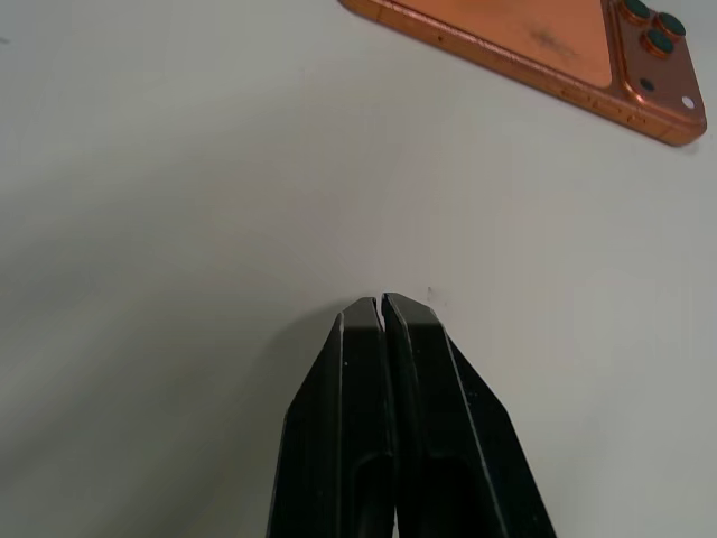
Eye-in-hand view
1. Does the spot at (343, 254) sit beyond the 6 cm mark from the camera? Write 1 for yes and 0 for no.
1
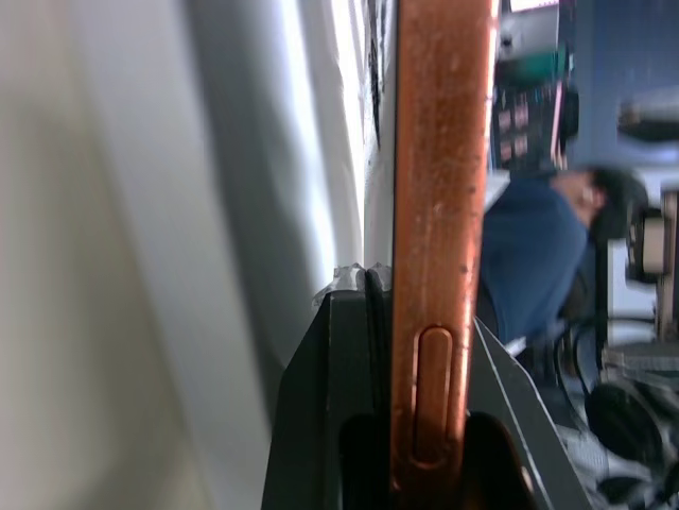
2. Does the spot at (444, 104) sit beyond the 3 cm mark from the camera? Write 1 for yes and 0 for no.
1
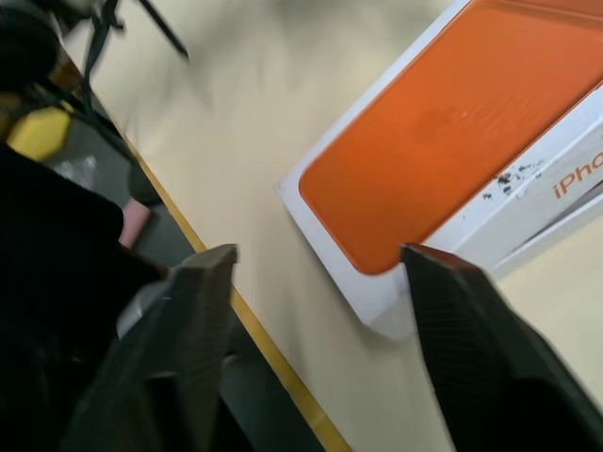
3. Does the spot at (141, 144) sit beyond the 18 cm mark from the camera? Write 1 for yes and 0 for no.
1
